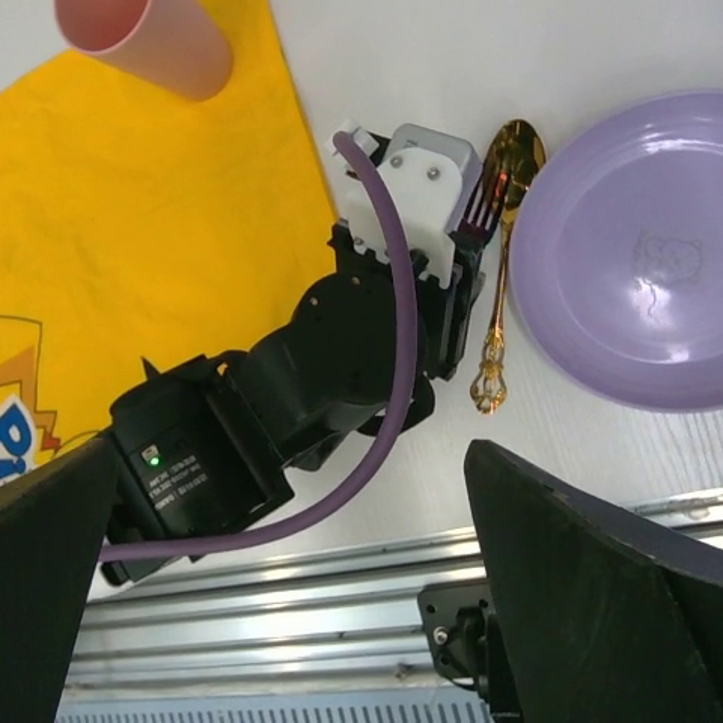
Question: Must the jaws be moved left so they line up with the fork located at (485, 207)? (yes/no)
Answer: No.

Question: How far should the hand move laterally to line up with the cup?
Answer: Left by 9 cm.

Question: what depth is the fork located at (485, 207) at
Answer: ~41 cm.

Question: Is the gripper going to be short of the cup even after moving 20 cm in the direction it points? (yes/no)
Answer: Yes.

Question: The gold spoon sideways from the fingers: how far?
Answer: Right by 15 cm.

